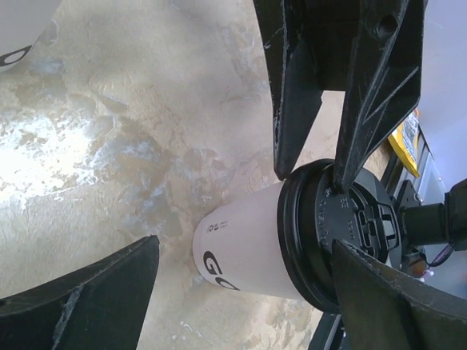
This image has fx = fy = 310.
the lidless white cup @ [25, 19] side relative to gripper (left/right)	left
tool tip to the lidless white cup @ [25, 19] along axis (inches)	2.3
